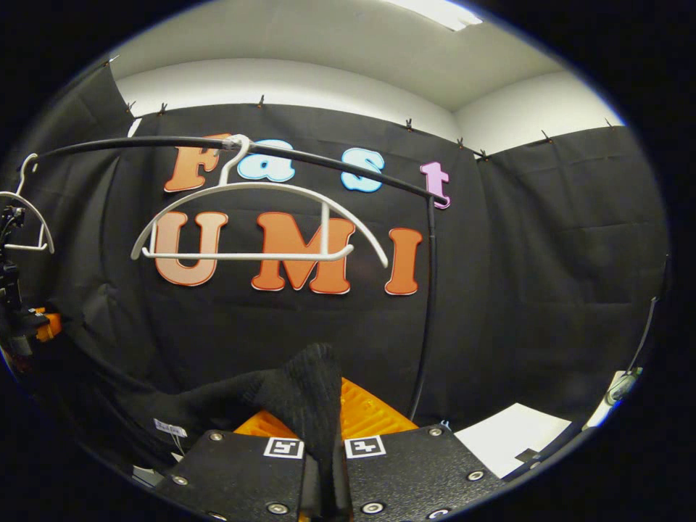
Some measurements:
- Guess how far the rail at (260, 148) is from the lens. Give it in cm. Digits only.
= 30.4
- From the rail at (260, 148), how far is the point at (388, 256)? Give it in cm. Digits only.
= 81.0
- At what distance from the camera does the point at (465, 212) appear? Give it in cm. Digits only.
= 118.5
- Is the point at (246, 333) nearer to the camera than the point at (450, 372), or the other way round?
= point at (246, 333)
